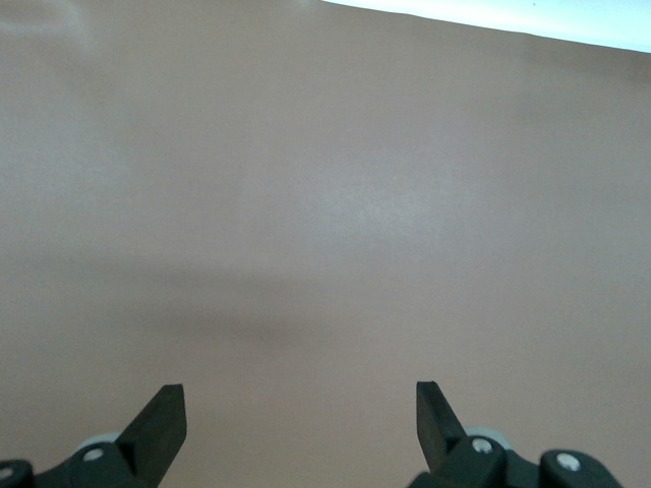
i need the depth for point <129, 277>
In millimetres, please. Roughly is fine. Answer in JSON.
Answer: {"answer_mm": 633}
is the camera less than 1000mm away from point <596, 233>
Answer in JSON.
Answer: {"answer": true}
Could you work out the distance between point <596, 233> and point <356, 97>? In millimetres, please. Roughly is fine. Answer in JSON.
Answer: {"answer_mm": 459}
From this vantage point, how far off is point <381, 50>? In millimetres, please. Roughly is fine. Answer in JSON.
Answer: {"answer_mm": 635}
